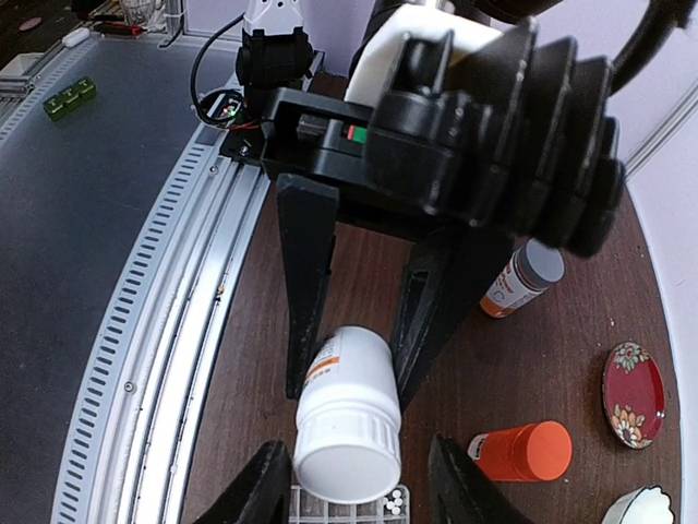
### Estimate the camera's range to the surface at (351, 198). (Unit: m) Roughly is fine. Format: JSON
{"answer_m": 0.12}

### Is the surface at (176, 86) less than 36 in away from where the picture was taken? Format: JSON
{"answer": true}

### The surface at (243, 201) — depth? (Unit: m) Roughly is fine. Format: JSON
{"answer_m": 0.42}

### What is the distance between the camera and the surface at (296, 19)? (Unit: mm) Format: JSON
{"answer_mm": 350}

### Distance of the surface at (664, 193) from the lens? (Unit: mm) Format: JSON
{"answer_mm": 580}

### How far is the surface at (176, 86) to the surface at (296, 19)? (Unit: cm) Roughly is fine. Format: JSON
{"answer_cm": 26}

